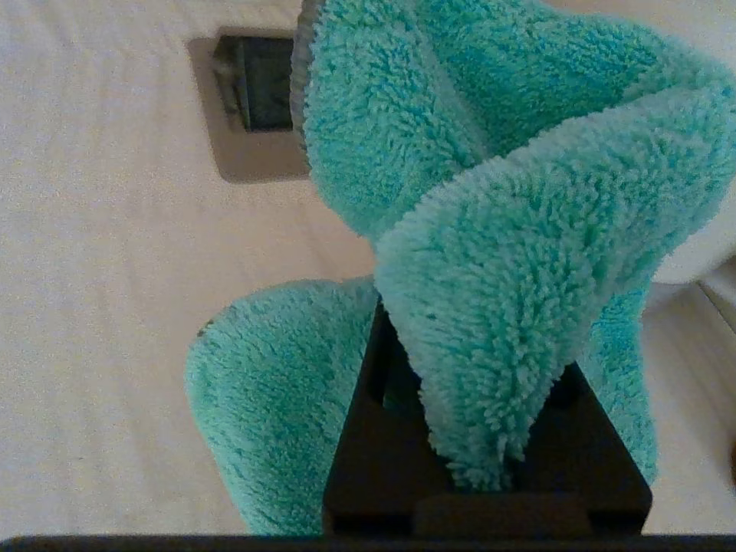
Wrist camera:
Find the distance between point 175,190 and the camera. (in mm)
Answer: 269 millimetres
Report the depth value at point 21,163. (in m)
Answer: 0.259 metres
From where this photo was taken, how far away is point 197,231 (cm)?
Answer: 25.7 centimetres
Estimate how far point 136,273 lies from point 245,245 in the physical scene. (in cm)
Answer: 5.1 centimetres
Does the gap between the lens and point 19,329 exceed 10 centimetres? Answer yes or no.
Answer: yes
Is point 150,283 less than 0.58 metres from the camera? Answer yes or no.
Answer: yes
